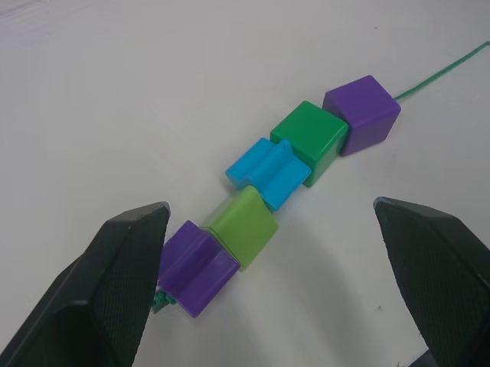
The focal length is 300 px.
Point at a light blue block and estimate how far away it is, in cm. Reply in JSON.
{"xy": [269, 167], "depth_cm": 15.6}
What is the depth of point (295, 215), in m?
0.166
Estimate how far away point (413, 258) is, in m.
0.079
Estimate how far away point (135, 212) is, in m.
0.094
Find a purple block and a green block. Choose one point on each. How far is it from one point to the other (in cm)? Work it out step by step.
Purple block: at (361, 102), depth ≈ 16.7 cm
Green block: at (315, 133), depth ≈ 16.1 cm
Gap in the image plane ≈ 3.2 cm
Depth gap = 16.7 - 16.1 = 0.6 cm
Total distance = √(gap in the image plane² + depth gap²) = √(3.2² + 0.6²) = 3.3 cm
